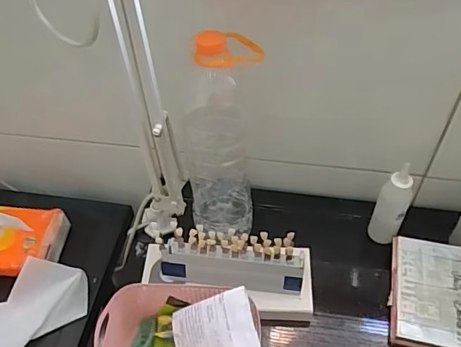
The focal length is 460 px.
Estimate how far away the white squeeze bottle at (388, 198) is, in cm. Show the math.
Edge pixels: (409, 162), (377, 243)
Actual size: about 11.6 cm
Size in pixels = sqrt((409 - 377)^2 + (243 - 162)^2) = 87 px
Depth = focal length * actual size / size in pixels = 460 * 11.6 / 87 = 61.3 cm
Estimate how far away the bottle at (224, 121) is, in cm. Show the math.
Edge pixels: (229, 31), (216, 230)
Actual size: about 24.6 cm
Size in pixels = sqrt((229 - 216)^2 + (230 - 31)^2) = 199 px
Depth = focal length * actual size / size in pixels = 460 * 24.6 / 199 = 56.9 cm
